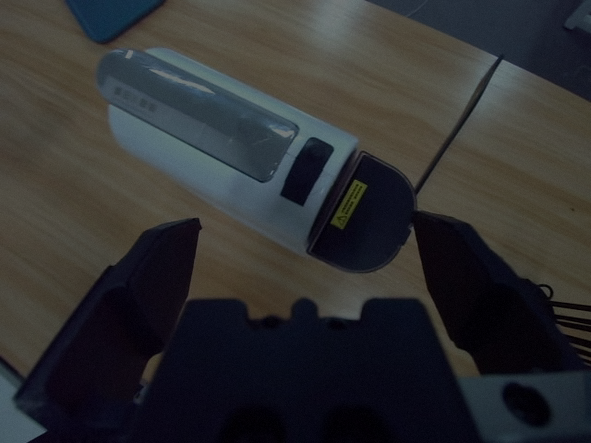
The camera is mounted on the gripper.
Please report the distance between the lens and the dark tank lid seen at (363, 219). Roughly 9.5 inches.
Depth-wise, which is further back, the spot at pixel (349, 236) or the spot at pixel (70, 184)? The spot at pixel (70, 184).
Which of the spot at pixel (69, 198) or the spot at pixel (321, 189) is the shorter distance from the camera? The spot at pixel (321, 189).
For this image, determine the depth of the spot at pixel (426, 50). Roughly 17.3 inches.
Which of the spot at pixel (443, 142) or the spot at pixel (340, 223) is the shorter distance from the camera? The spot at pixel (340, 223).
